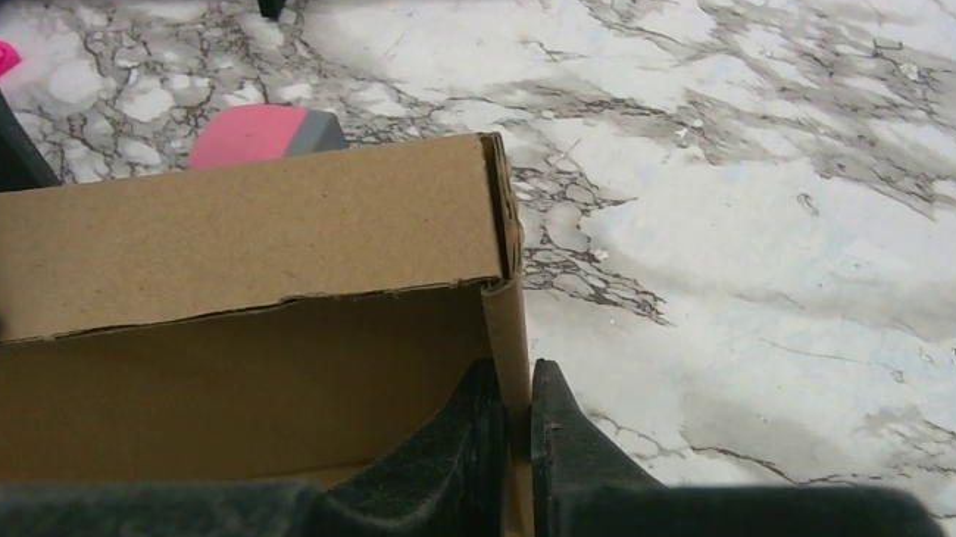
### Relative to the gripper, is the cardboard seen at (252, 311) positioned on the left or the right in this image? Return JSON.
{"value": "left"}

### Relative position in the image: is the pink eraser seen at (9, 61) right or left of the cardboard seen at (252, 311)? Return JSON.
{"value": "left"}

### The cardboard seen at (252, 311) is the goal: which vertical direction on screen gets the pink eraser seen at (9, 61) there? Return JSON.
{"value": "down"}

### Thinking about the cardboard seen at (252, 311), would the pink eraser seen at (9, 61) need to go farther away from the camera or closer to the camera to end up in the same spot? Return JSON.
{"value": "closer"}

